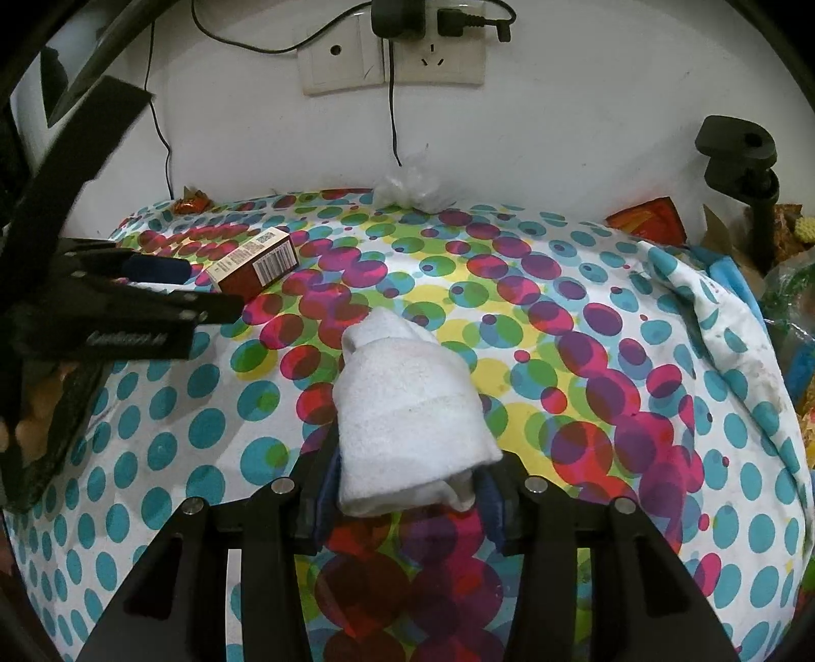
Operator: With respect to the camera, is the barcode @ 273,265 moved farther or closer when it's brought to the white towel @ 414,433?
Robot: closer
Operator: Does the white towel @ 414,433 measure under 20 millimetres across?
Robot: No.
Operator: Is the white towel @ 414,433 positioned on the right or on the left of the barcode, as seen in the image?
Robot: right
Operator: in the photo, does the white towel @ 414,433 have to go down or up to get to the barcode?
Robot: up
